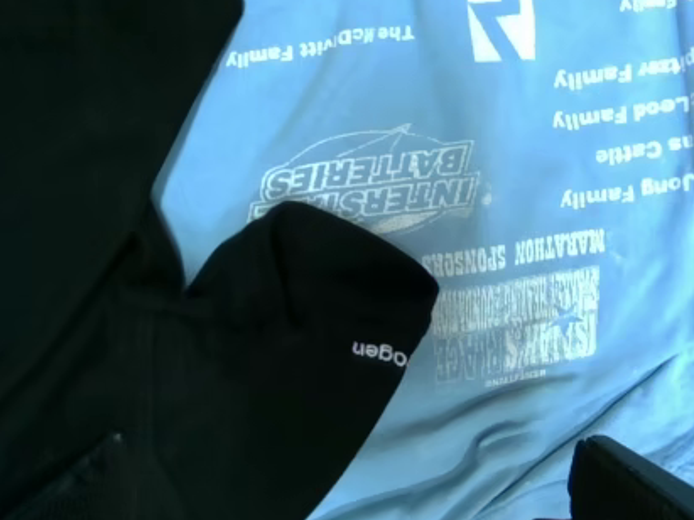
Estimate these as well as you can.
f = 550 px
How far is the point at <645, 48> from me, looking through this camera in mm? Answer in JSON.
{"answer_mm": 276}
Find the depth of the point at <216, 26>. (in mm) Answer in JSON.
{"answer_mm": 273}
Estimate the distance that separates the point at <610, 358> and the point at <613, 460>. (in mm) Answer in JSON.
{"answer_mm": 228}
Measure the straight-line distance from the point at <645, 48> to the point at <407, 309>. (in mm) Answer in JSON.
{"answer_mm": 180}
From the camera's viewpoint, is the point at <407, 309> closer in than the point at <613, 460>? Answer in JSON.
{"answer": false}
